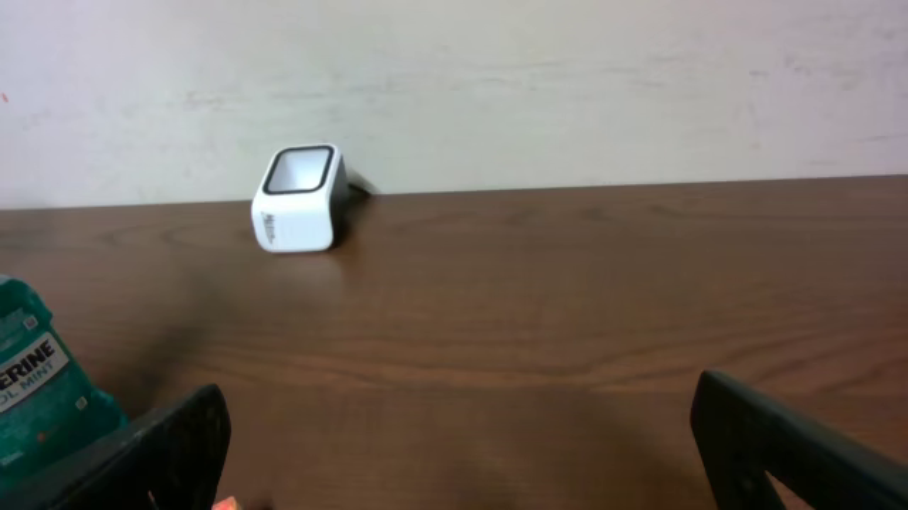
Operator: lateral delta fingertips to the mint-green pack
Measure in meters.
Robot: left: 0.225
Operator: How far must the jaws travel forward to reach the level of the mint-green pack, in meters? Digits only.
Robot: 0.126
